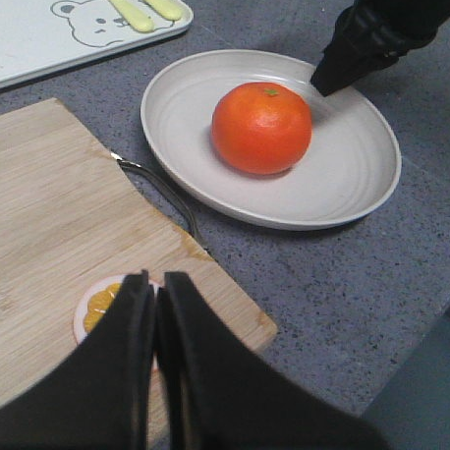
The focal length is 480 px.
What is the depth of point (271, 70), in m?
0.445
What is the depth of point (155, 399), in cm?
20.4
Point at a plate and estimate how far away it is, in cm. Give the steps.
Pixel: (347, 174)
Opposite edges: (141, 101), (398, 178)
Span in pixels = sqrt((398 - 141)^2 + (178 - 101)^2) = 268 px
True span: about 19.5 cm
Depth = focal length * true span / span in pixels = 480 * 19.5 / 268 = 34.9 cm
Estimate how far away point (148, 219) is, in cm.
30.8
